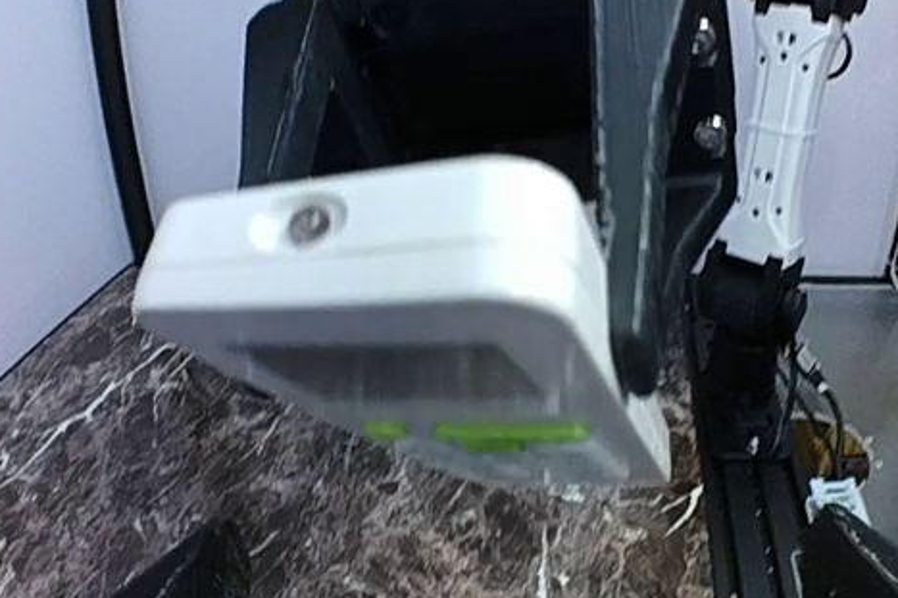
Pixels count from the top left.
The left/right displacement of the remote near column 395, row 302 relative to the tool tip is 1.3cm left.
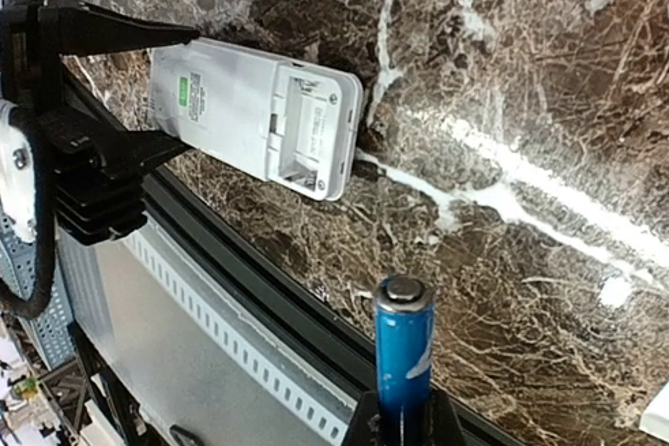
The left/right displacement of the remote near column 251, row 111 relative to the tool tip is 6.8cm left.
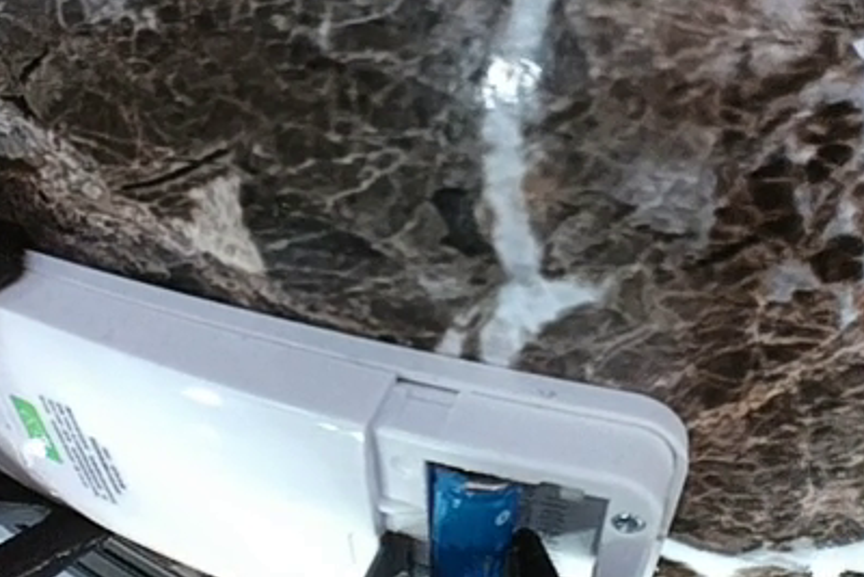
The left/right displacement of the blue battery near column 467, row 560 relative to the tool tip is 0.1cm right.
